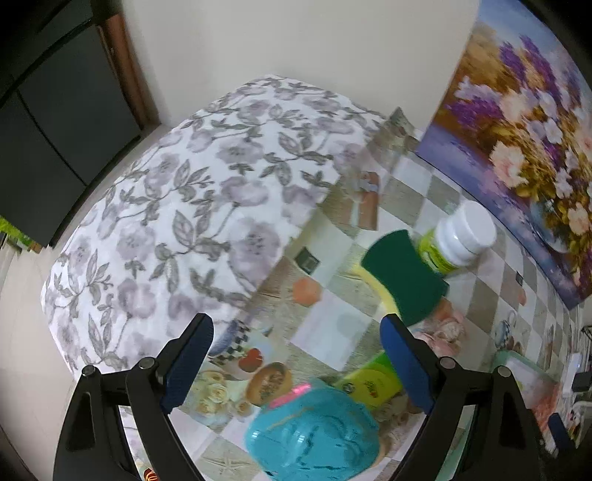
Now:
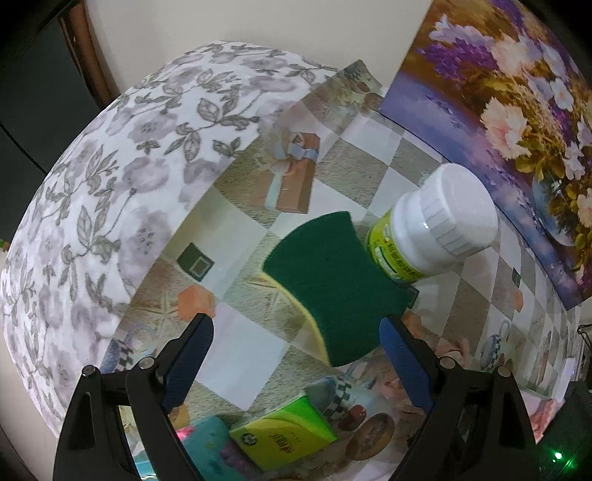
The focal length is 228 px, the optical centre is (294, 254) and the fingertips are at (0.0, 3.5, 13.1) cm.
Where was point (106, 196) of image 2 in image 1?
[205, 205]
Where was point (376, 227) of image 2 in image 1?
[422, 240]
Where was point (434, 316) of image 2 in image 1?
[460, 302]
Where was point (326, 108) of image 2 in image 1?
[380, 151]
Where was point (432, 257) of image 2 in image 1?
[462, 257]
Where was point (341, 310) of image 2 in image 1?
[407, 292]
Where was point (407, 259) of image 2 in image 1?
[447, 258]
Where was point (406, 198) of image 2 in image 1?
[443, 222]
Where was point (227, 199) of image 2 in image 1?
[327, 218]
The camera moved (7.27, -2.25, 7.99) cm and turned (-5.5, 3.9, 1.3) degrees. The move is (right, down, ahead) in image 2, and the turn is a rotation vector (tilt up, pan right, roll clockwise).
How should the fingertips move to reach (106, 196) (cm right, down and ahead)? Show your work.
Match in image 1: (205, 205)
Lens distortion: too large to triangulate
Depth by eye ≈ 18.1 cm
Right of the camera ≈ -20.9 cm
Down from the camera ≈ -6.4 cm
Offset = (right, down, depth) − fingertips = (-20.9, -6.4, 18.1) − (0.0, 3.5, 13.1) = (-20.9, -9.9, 5.0) cm
Between the fingers? no
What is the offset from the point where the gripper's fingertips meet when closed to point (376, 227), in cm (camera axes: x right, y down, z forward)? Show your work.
Match in image 1: (422, 240)
Lens distortion: too large to triangulate
Depth by eye ≈ 16.2 cm
Right of the camera ≈ 6.1 cm
Down from the camera ≈ -2.0 cm
Offset = (right, down, depth) − fingertips = (6.1, -2.0, 16.2) − (0.0, 3.5, 13.1) = (6.1, -5.5, 3.1) cm
Between the fingers? no
